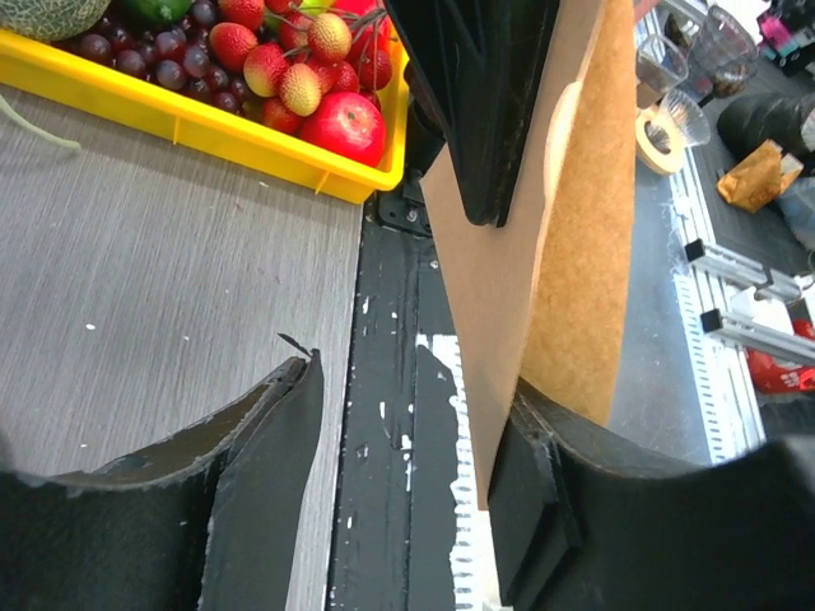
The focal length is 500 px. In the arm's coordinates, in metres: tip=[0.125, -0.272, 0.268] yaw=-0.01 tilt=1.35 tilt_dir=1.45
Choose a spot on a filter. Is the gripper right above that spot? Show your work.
Filter: pixel (498, 294)
Where the gripper would land: (247, 471)
Offset right in the picture ≈ 0.009 m
Offset up in the picture ≈ 0.009 m
Picture right, in the arm's axes = (cos(yaw), sin(yaw)) = (cos(-0.01), sin(-0.01)) = (1.000, -0.010)
Picture up, in the arm's axes = (-sin(yaw), cos(yaw)) = (0.010, 1.000)
Move = offset right × picture right + offset up × picture up = 0.009 × (1.000, -0.010) + 0.009 × (0.010, 1.000) = (0.009, 0.009) m
Target = tip + move = (0.125, -0.272) + (0.009, 0.009) = (0.134, -0.263) m
Length of the move = √(0.009² + 0.009²) = 0.013 m
Lined up (within 0.02 m)? 0.013 < 0.02, so yes
